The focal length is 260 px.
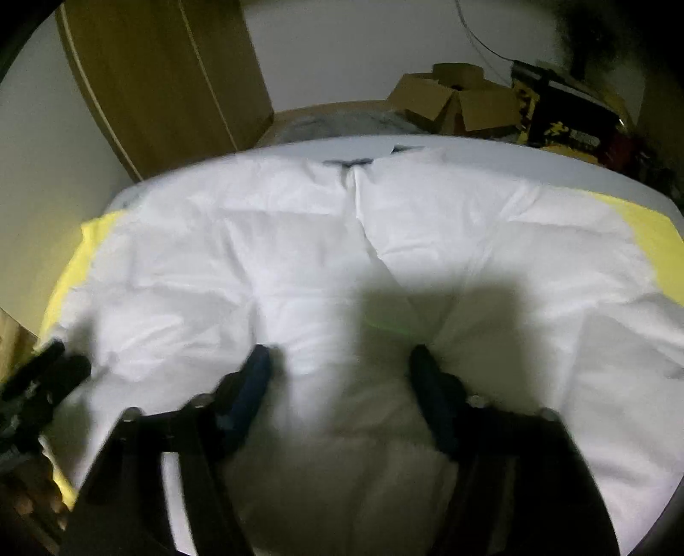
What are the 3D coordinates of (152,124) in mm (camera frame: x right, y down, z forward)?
(-575, -492, 552)

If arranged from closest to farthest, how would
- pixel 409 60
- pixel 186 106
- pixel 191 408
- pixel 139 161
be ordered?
1. pixel 191 408
2. pixel 139 161
3. pixel 186 106
4. pixel 409 60

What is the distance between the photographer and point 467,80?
78.4 cm

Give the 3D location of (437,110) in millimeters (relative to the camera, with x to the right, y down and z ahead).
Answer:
(340, -595, 720)

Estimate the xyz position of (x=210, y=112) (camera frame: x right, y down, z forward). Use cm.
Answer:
(-51.8, -69.5, 81.7)

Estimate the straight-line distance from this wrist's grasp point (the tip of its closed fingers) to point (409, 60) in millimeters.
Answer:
1453

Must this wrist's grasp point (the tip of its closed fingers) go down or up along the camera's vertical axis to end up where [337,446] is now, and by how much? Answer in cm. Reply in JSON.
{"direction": "down", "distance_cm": 2.4}

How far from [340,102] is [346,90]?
0.087 m

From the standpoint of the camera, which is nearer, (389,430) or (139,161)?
(389,430)

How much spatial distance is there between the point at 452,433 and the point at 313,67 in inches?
61.07

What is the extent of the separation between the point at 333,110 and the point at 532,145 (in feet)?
3.429

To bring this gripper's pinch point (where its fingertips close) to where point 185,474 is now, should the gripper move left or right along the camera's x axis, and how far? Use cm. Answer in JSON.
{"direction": "left", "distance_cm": 3.7}

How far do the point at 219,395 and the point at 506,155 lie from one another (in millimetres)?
384

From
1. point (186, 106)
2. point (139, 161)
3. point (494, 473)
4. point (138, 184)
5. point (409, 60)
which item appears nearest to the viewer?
point (494, 473)

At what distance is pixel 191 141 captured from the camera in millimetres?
755

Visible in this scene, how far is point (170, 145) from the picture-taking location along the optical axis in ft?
2.155

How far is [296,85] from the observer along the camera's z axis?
3.791ft

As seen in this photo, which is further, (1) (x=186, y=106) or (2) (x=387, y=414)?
(1) (x=186, y=106)

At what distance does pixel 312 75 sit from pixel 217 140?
660mm

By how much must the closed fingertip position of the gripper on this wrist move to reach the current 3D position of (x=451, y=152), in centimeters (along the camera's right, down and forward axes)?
(13.8, -19.9, 14.9)

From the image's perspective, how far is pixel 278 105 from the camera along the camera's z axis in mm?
1277

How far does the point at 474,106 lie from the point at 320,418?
1.083 m

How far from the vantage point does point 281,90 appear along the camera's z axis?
1.186 meters

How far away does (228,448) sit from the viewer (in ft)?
0.208

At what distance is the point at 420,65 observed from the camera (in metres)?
0.947

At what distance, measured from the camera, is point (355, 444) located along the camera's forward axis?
0.085 meters

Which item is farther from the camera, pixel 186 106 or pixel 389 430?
pixel 186 106
